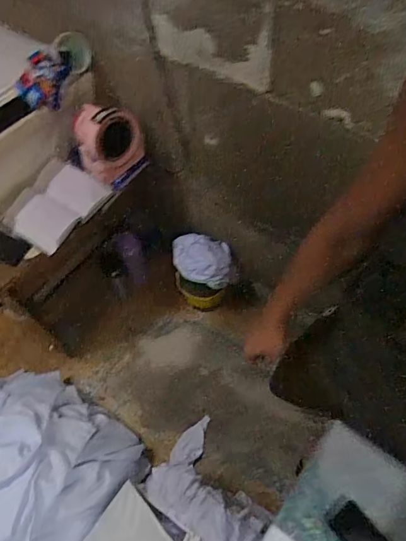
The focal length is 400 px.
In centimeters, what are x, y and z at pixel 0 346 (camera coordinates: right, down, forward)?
(-75.7, 28.4, 149.3)

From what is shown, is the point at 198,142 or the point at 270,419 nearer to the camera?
the point at 198,142

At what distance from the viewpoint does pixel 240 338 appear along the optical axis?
4.766ft

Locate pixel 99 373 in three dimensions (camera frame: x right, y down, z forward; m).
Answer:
(-0.368, 0.366, 1.418)

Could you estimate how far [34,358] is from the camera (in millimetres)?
1504

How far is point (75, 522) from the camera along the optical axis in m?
1.058

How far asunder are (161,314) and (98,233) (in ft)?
1.249

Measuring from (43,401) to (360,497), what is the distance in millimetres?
962

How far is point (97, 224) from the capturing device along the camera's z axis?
1.337 meters

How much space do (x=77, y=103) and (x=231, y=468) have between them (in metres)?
1.169

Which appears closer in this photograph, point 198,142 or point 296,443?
point 198,142

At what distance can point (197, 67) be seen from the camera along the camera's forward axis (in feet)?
2.976

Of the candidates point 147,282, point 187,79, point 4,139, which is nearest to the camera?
point 187,79

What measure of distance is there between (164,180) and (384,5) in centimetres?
78.7

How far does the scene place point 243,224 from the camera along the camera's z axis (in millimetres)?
1325

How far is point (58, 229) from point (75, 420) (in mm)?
569

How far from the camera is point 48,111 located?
1.086 m

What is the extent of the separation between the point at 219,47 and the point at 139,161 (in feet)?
1.447

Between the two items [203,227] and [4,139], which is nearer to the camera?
[4,139]

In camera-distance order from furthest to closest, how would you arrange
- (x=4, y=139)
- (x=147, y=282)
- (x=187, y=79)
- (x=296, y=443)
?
(x=147, y=282) > (x=296, y=443) > (x=4, y=139) > (x=187, y=79)

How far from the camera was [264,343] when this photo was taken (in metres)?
1.428

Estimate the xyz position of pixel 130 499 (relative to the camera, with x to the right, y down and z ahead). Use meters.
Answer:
(-0.195, 0.618, 1.080)

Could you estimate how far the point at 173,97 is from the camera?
1.011m
